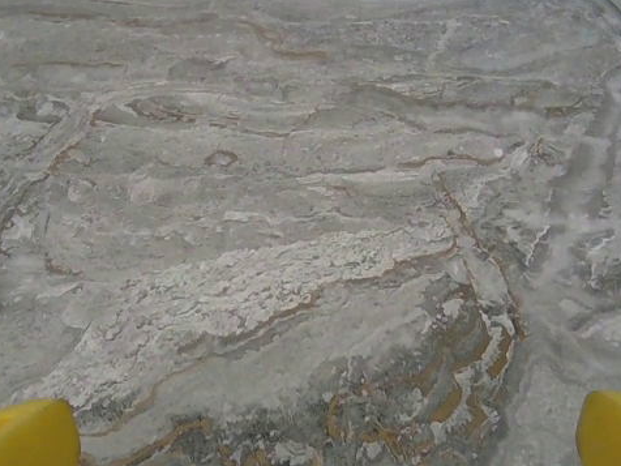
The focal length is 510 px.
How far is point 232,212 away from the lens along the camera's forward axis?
210 millimetres

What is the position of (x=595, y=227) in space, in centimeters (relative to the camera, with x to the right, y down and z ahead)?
(11.1, -0.2, 19.5)

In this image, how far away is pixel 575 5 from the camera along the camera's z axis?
305 mm

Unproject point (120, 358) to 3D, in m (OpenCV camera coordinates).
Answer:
(-0.063, 0.042, 0.170)

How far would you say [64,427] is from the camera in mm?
92

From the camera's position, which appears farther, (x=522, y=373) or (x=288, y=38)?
(x=288, y=38)

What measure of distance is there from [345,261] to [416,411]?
60mm

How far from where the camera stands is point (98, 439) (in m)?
0.153

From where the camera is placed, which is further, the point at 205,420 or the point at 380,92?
the point at 380,92

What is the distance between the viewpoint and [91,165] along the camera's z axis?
0.232 m

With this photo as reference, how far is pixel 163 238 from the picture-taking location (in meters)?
0.203

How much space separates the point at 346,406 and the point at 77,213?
13.7 centimetres

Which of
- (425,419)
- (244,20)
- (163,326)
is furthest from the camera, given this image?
(244,20)

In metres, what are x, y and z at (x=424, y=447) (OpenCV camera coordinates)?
(0.033, 0.062, 0.147)

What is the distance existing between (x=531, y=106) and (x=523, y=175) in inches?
1.99

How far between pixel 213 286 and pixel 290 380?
0.154 feet

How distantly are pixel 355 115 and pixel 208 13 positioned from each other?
0.138 meters

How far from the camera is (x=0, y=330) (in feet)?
0.588

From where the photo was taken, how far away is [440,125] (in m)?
0.238

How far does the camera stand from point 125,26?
0.312 metres

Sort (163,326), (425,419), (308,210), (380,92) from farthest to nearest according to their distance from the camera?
1. (380,92)
2. (308,210)
3. (163,326)
4. (425,419)

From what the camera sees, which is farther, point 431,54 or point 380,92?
point 431,54
